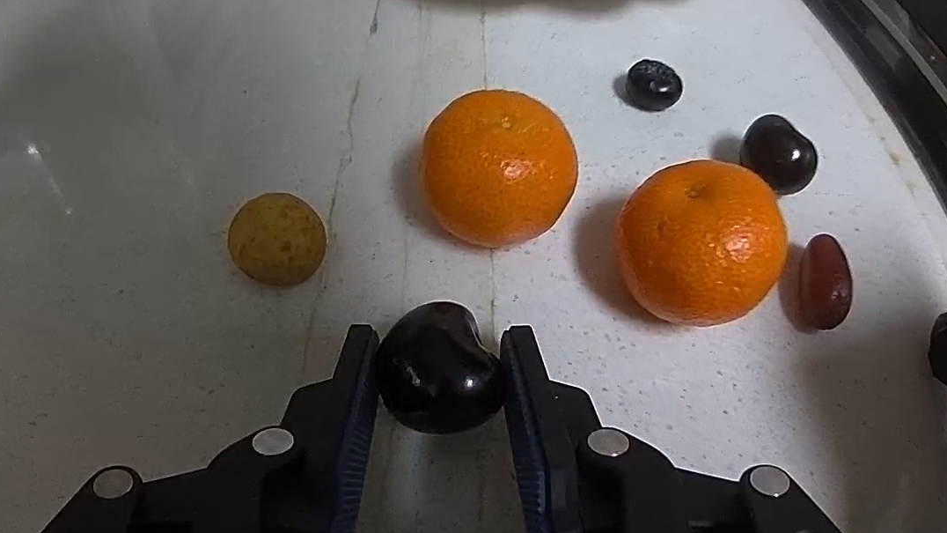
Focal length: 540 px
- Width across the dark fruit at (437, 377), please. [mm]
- 23 millimeters
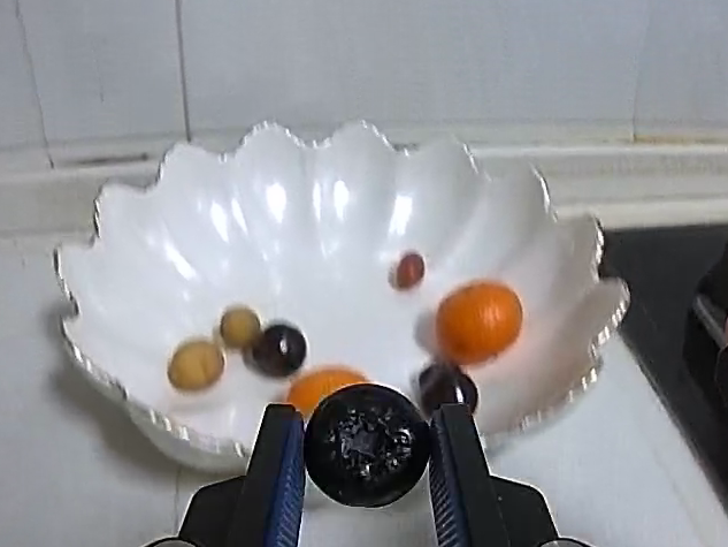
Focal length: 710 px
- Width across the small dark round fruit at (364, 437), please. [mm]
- 22 millimeters
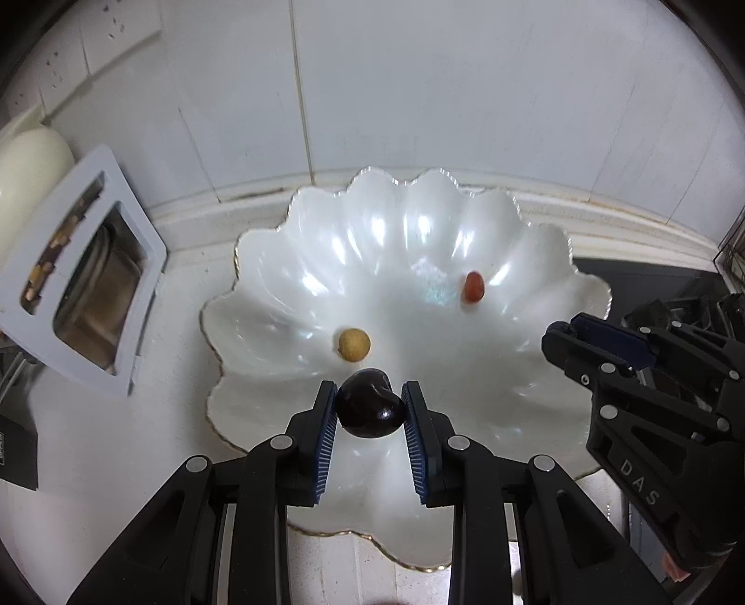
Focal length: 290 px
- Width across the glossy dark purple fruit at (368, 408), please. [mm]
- 23 millimeters
